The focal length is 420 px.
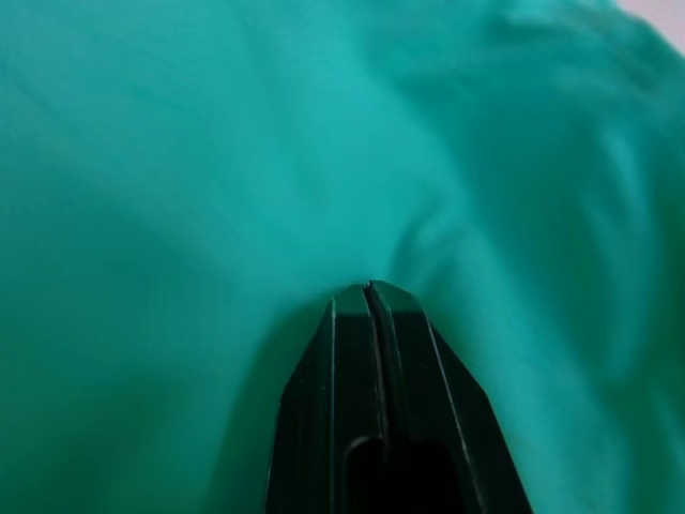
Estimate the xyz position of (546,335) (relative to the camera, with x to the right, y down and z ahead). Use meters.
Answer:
(0.049, 0.020, 0.099)

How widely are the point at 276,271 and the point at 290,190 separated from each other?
0.073 ft

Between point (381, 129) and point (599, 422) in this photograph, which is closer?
point (599, 422)

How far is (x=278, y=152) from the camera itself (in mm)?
108

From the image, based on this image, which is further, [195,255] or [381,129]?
[381,129]

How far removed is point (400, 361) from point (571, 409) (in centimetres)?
5.2

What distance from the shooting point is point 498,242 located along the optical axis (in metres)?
0.11

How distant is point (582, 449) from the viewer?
8.8cm

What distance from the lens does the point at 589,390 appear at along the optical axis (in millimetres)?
94

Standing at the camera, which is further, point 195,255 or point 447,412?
point 195,255

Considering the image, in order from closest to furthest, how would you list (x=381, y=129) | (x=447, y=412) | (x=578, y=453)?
(x=447, y=412), (x=578, y=453), (x=381, y=129)

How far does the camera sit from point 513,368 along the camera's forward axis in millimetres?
93

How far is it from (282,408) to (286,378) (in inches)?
0.82

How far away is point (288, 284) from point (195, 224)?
0.02 metres

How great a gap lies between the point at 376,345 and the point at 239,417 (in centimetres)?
3.0

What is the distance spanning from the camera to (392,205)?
112mm

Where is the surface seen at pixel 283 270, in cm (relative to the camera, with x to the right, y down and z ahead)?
(-1.3, 0.4, 9.6)

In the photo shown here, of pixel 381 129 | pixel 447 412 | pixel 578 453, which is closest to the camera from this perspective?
pixel 447 412

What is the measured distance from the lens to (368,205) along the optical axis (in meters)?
0.11

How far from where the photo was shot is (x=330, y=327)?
0.244ft

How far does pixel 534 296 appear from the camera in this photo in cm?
10.4

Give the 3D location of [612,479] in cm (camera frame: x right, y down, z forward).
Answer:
(5.7, 4.7, 8.7)
